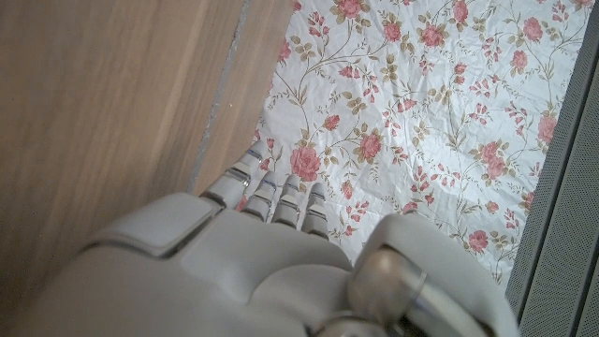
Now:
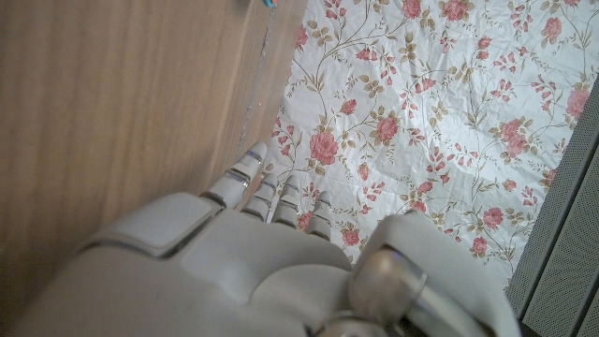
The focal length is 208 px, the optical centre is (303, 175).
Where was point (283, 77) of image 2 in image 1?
[263, 88]
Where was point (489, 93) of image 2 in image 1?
[468, 115]
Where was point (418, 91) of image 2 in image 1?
[400, 110]
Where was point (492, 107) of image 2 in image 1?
[471, 129]
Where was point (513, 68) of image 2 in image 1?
[487, 94]
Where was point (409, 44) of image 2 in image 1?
[390, 65]
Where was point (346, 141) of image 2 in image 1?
[329, 157]
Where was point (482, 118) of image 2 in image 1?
[462, 139]
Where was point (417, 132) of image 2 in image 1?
[401, 151]
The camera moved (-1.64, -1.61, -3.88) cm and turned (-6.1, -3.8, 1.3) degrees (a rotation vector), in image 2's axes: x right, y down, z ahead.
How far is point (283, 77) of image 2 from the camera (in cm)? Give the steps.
In image 1: (263, 88)
Lens distortion: small, but non-square pixels can throw off triangulation
Depth ≈ 46.1 cm
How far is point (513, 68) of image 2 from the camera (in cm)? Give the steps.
In image 1: (487, 94)
Lens distortion: small, but non-square pixels can throw off triangulation
Depth ≈ 56.6 cm
